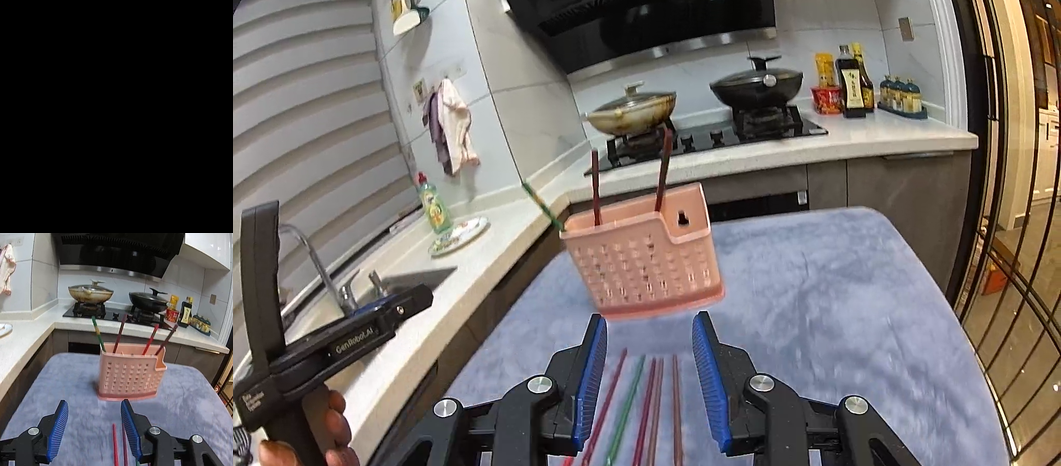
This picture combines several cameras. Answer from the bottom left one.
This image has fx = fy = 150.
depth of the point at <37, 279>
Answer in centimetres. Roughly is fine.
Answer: 72 cm
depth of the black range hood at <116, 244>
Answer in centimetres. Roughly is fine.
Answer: 91 cm
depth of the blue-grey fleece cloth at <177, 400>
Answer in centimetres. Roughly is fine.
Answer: 43 cm
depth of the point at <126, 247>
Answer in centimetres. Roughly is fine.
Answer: 95 cm
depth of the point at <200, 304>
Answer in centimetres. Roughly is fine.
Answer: 137 cm
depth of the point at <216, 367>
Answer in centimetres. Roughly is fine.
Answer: 106 cm
